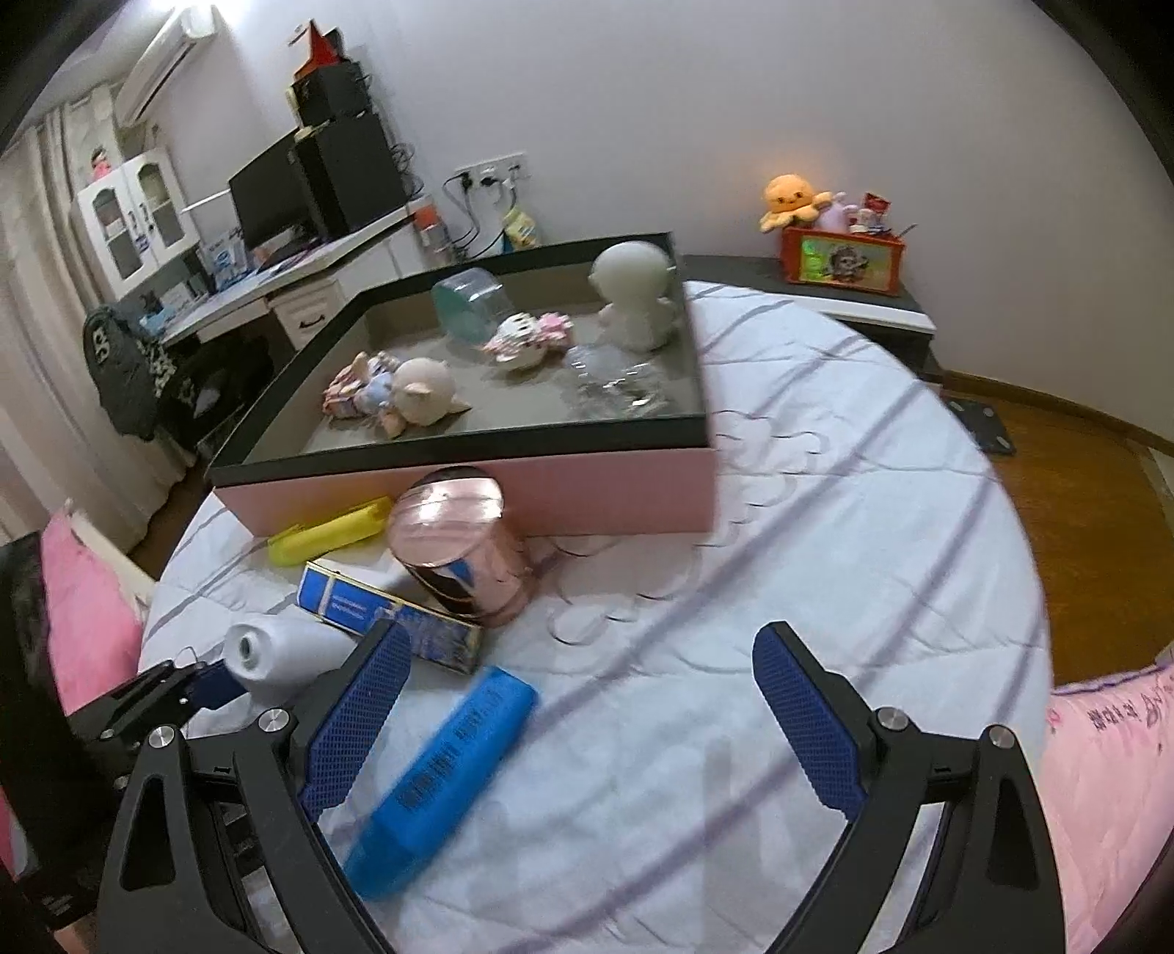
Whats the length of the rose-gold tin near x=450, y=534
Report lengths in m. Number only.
0.062
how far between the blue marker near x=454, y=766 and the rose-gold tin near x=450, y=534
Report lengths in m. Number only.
0.079
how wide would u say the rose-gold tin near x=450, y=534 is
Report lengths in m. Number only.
0.037
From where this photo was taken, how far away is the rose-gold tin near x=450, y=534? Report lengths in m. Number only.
0.149
